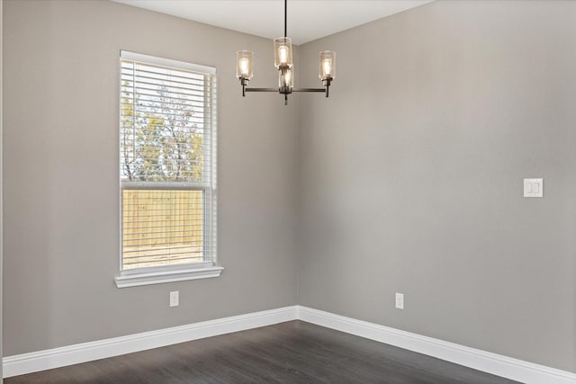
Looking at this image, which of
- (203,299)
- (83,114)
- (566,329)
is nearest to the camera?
(566,329)

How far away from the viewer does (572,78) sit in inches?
120

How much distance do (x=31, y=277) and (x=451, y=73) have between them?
326 centimetres

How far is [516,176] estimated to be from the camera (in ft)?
10.8

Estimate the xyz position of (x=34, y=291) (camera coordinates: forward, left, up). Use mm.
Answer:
(3424, 1711, -675)

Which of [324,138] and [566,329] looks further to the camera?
[324,138]

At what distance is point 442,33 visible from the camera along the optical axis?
12.3ft

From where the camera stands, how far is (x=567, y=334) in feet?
10.1

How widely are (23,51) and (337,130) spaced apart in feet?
8.32

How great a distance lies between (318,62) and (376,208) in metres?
1.52

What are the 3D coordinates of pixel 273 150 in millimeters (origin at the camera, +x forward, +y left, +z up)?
(4766, 140, 389)

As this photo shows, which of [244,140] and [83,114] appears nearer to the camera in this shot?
[83,114]

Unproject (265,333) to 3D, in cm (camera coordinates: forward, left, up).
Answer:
(442, 20, -123)

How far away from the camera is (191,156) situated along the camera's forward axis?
4.24 m

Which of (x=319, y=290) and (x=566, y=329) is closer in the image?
(x=566, y=329)

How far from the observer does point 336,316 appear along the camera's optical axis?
4.55 m

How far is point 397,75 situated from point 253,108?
4.35 feet

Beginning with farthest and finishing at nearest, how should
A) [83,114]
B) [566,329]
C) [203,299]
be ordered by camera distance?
[203,299] > [83,114] > [566,329]

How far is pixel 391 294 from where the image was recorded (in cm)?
410

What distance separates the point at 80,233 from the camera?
3.63 metres

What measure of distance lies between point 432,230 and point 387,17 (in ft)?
5.79

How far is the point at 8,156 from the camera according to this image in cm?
334

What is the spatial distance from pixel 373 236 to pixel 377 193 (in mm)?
355
